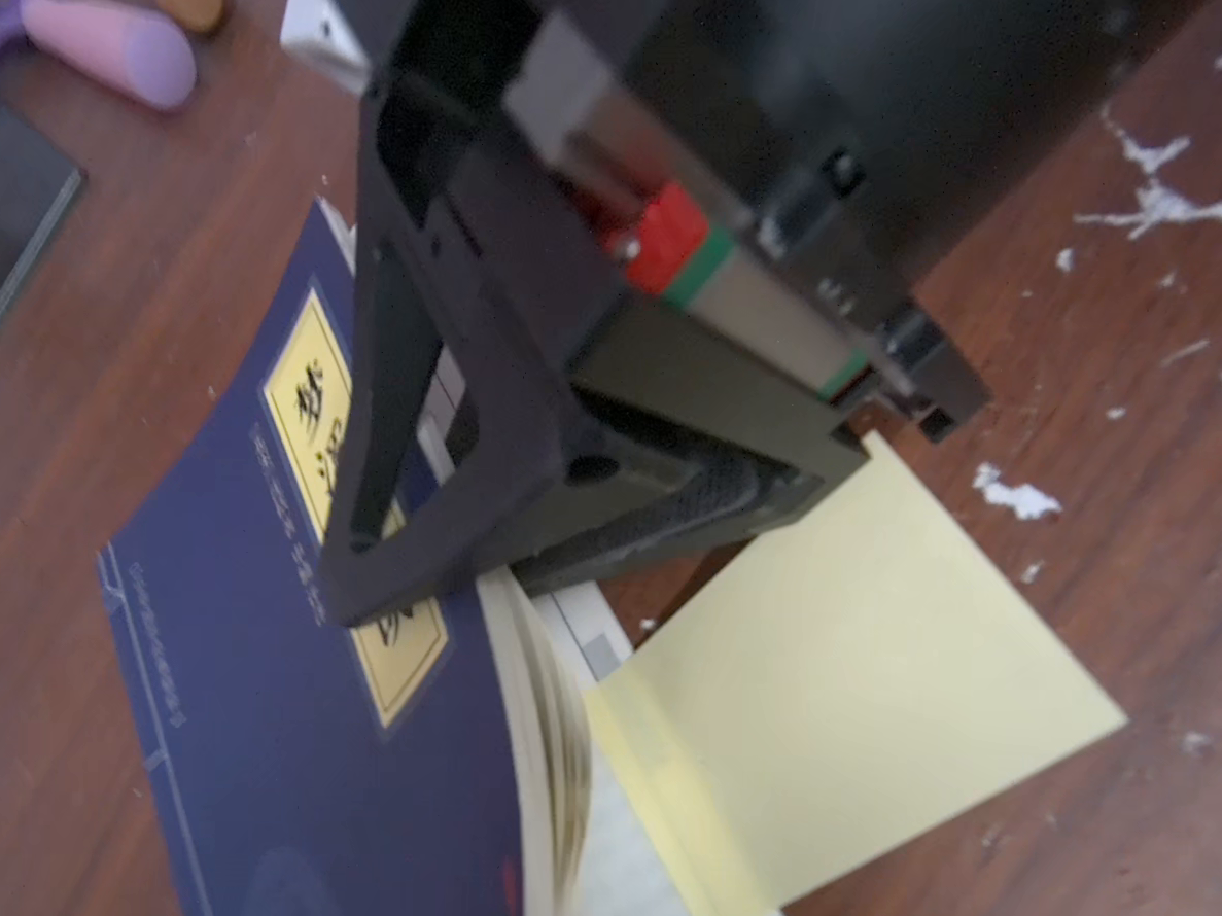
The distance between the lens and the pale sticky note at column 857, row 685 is 131 mm.
